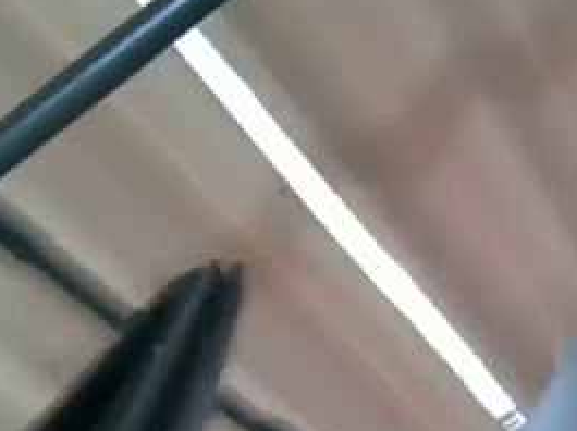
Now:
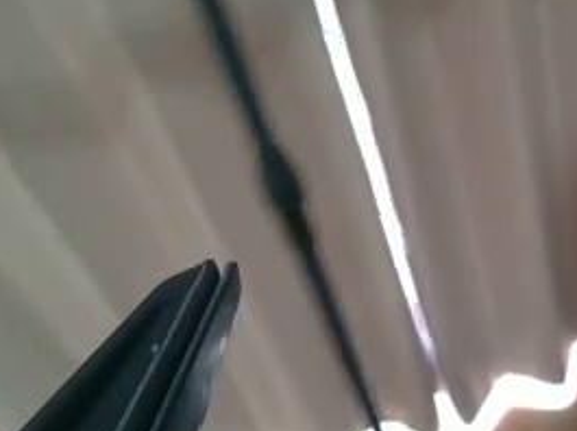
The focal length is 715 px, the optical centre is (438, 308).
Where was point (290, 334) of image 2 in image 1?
out of view
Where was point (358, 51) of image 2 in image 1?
[363, 229]
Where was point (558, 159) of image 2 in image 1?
out of view
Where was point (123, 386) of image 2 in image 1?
on the gripper
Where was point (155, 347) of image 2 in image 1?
on the gripper
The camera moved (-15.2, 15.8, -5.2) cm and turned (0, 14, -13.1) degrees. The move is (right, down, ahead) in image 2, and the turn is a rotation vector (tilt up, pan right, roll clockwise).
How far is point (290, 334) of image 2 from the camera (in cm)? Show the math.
Match in image 1: out of view, so can't triangulate
Depth by eye ≈ 106.7 cm
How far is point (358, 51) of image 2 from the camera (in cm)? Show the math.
Match in image 1: (363, 229)
Lens distortion: small
With the camera's turn undone = (363, 229) rotated by (0, -14, 13.1) degrees = (201, 188)
Shift in x = 201 − 358 = -157 px
Pixels from centre = 201 − 438 = -237 px
Depth = (focal length × move right − pixels from centre × move ahead) / shift = (715 × (-15.2) − (-237) × (-5.2)) / (-157) = (-10868 − 1232.4) / (-157) = -12100.4 / (-157) = 77.1 cm
